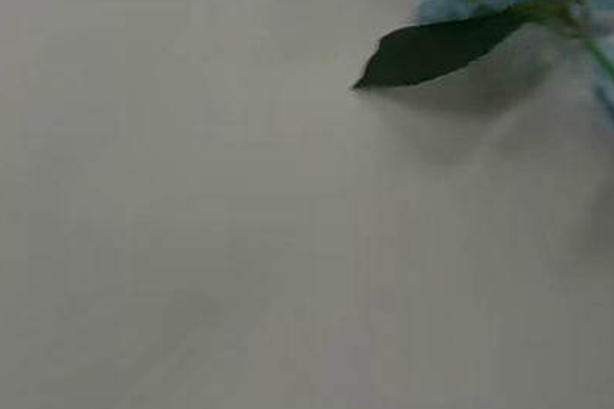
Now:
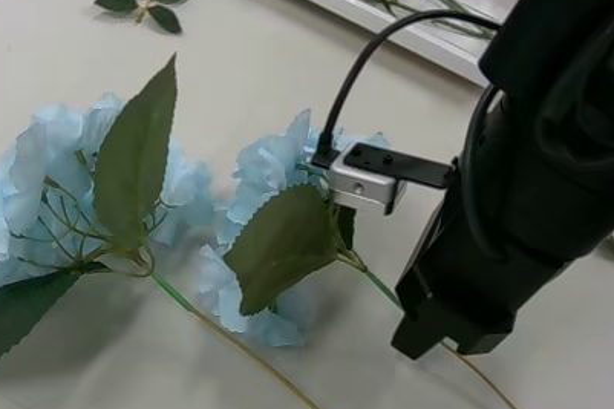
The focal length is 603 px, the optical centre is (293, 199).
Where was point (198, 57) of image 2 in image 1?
out of view
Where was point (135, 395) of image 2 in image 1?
[543, 151]
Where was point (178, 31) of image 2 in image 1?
out of view
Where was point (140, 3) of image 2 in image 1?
out of view
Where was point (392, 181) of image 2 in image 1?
out of view
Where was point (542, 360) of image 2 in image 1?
out of view
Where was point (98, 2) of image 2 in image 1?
out of view
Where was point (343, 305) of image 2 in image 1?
out of view
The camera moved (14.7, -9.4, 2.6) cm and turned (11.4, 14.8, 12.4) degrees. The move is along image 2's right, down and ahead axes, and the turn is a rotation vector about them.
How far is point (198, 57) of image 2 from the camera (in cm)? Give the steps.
In image 1: out of view, so can't triangulate
Estimated depth ~ 59.8 cm
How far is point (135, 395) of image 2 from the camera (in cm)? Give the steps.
In image 1: (543, 151)
Lens distortion: small
Without the rotation = (543, 151) rotated by (-11.4, -14.8, -12.4) degrees = (373, 237)
Disparity in x = 373 - 135 = 238 px
Pixels from centre = 373 - 293 = 80 px
Depth = (focal length * move right - pixels from centre * move ahead) / disparity = (603 * 14.7 - 80 * 2.6) / 238 = (8864.1 - 208) / 238 = 8656.1 / 238 = 36.4 cm
